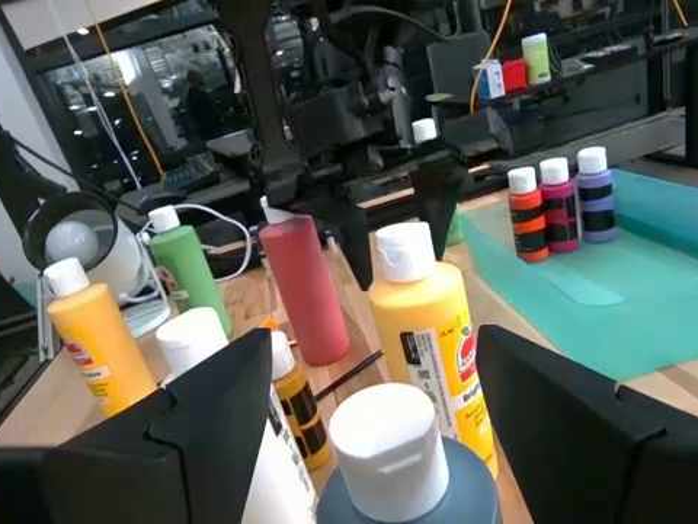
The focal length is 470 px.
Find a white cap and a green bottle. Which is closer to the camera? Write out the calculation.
White cap: pixel (384, 434), depth ≈ 12.5 cm
Green bottle: pixel (175, 246), depth ≈ 50.0 cm
Comparison: 12.5 < 50.0
Closer to the camera: white cap
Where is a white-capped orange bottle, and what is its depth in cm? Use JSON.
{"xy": [101, 347], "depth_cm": 38.5}
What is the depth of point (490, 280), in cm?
49.0
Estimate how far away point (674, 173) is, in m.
2.734
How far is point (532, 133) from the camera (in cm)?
365.8
